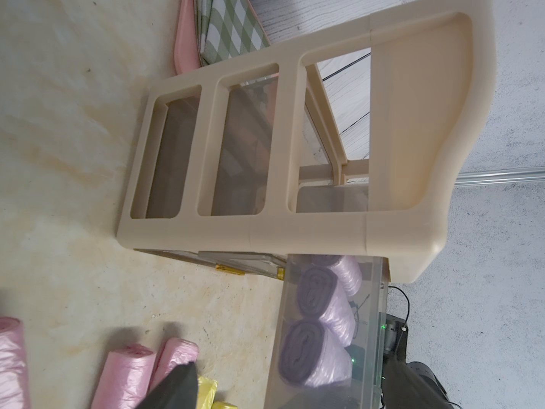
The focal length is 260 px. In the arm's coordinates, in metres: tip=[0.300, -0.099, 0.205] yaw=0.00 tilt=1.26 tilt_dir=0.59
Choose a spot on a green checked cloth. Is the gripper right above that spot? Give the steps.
Green checked cloth: at (235, 35)
Where the gripper would land: (25, 323)
Offset right in the picture ≈ 0.211 m
Offset up in the picture ≈ 0.337 m
Picture right, in the arm's axes = (cos(yaw), sin(yaw)) = (cos(0.00), sin(0.00)) = (1.000, 0.000)
Picture up, in the arm's axes = (-sin(yaw), cos(yaw)) = (0.000, 1.000)
Move = offset right × picture right + offset up × picture up = 0.211 × (1.000, 0.000) + 0.337 × (0.000, 1.000) = (0.211, 0.337) m
New position = tip + move = (0.300, -0.099) + (0.211, 0.337) = (0.511, 0.238) m
Length of the move = √(0.211² + 0.337²) = 0.398 m
Lined up (within 0.02 m)? 0.398 ≥ 0.02, so no
